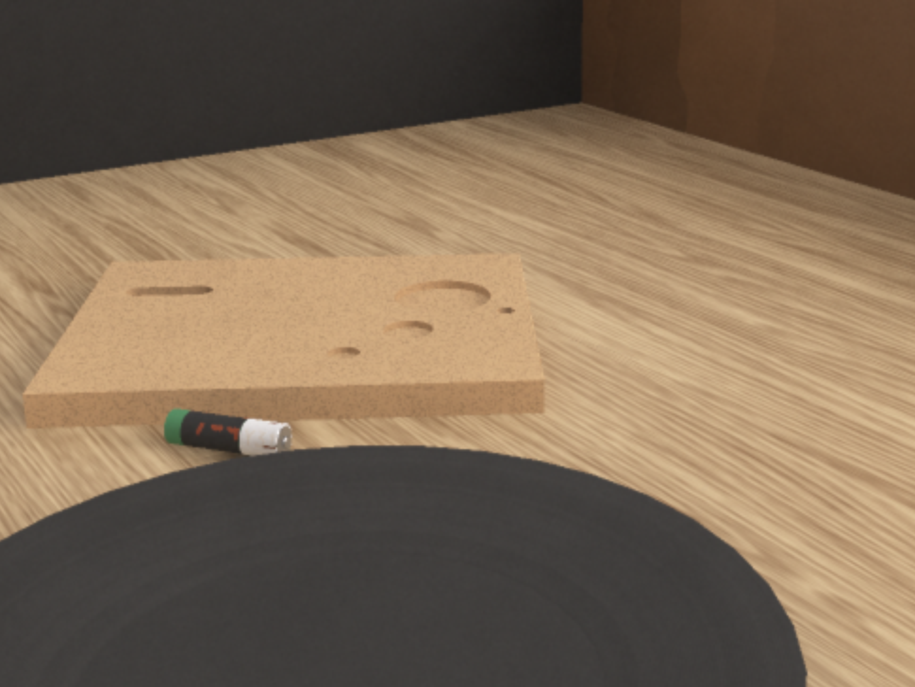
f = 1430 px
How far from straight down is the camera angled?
roughly 69°
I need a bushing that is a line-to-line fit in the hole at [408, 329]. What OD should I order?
roughly 0.023 m
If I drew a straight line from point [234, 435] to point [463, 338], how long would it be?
roughly 0.125 m
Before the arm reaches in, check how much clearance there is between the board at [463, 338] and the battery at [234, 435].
roughly 0.011 m
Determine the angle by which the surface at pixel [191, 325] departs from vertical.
roughly 90°
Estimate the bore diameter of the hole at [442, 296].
roughly 0.048 m
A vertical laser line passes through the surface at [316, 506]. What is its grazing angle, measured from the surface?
roughly 76°
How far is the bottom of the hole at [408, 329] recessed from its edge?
roughly 0.003 m
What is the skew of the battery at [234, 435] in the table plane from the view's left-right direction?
roughly 20°
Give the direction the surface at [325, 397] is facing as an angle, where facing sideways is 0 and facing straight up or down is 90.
roughly 0°
